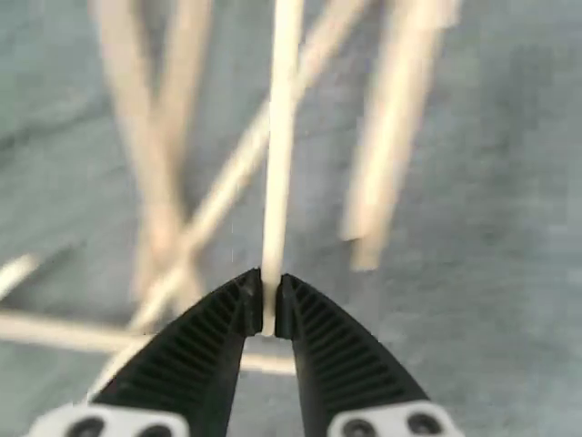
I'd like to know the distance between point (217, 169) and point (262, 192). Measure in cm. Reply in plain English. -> It comes to 1.8 centimeters.
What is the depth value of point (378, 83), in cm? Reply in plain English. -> 13.9 centimeters or so.
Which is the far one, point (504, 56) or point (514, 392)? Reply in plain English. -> Point (514, 392) is more distant.
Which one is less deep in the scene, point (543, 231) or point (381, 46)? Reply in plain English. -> The nearer one is point (381, 46).
